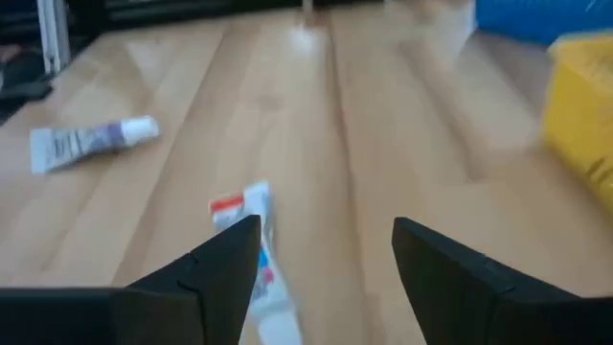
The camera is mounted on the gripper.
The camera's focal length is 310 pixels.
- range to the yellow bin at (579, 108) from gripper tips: 160 mm
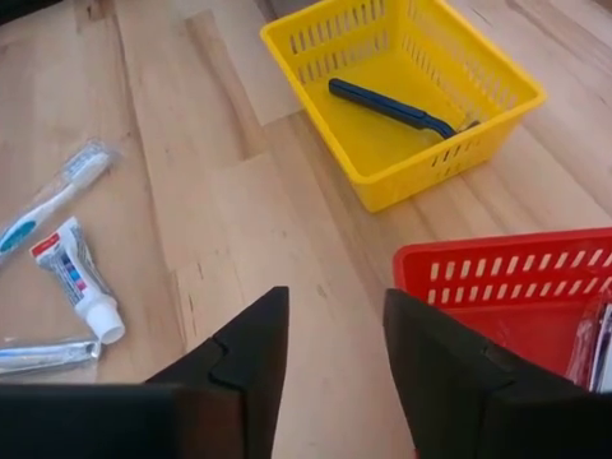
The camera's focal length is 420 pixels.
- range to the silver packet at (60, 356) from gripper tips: 214 mm
